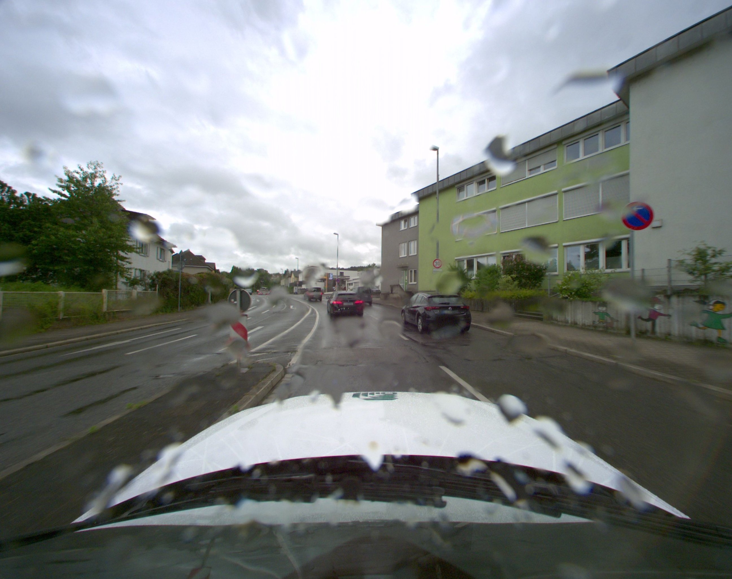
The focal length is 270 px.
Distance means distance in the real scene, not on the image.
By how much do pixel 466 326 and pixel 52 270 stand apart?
2269cm

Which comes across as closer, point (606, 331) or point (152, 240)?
point (606, 331)

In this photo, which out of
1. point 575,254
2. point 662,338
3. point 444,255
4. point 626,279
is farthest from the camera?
point 444,255

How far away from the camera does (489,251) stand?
20.0 m

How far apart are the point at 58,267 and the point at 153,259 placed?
52.1 ft

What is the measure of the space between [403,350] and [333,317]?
8043 mm

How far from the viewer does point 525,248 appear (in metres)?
18.0

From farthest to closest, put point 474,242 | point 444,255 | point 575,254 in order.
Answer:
point 444,255 → point 474,242 → point 575,254

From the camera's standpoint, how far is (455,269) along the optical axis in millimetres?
20197

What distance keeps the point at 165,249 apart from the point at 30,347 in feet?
89.3

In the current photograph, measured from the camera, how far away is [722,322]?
6.14 metres

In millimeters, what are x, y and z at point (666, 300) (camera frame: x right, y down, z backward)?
(7805, 337, -7233)

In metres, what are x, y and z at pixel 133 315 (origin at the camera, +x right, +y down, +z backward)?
(-12.71, 1.48, -14.66)

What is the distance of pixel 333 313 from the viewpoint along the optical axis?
47.4 ft

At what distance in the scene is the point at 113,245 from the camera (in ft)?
48.5

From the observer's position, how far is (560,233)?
16.4 meters

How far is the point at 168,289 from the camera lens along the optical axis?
57.1 feet

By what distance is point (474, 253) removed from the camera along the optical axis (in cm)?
2135

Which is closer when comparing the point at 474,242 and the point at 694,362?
the point at 694,362

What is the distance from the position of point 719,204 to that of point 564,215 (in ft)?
21.7

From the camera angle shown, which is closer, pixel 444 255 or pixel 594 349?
pixel 594 349

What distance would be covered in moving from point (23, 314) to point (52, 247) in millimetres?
6576

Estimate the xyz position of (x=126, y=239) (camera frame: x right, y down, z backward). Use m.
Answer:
(-13.85, -2.69, -15.51)
